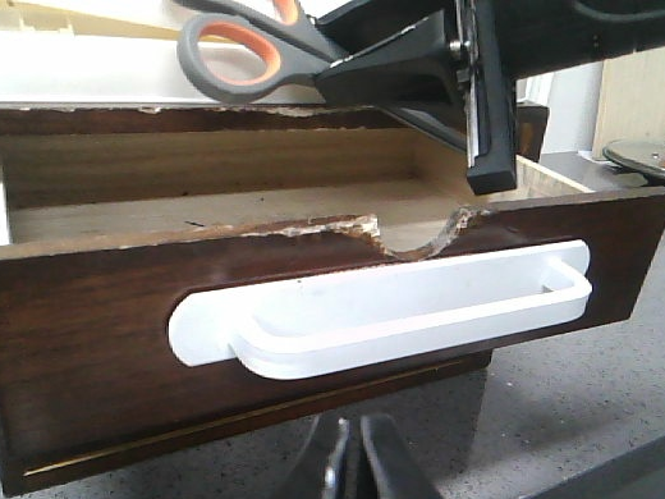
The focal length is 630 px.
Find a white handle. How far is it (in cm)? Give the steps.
Location: (383, 308)
Edges: (171, 347), (590, 285)
Span in pixels = √((590 - 171)² + (347 - 285)²) = 424 px
Actual span ≈ 18.1 cm
Depth = focal length · actual span / span in pixels = 630 · 18.1 / 424 = 26.9 cm
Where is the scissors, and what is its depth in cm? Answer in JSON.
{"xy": [235, 44], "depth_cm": 29.6}
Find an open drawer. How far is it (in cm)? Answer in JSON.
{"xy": [90, 347], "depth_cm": 21.9}
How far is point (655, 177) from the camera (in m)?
1.102
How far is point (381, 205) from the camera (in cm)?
46.8
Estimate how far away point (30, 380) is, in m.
0.214
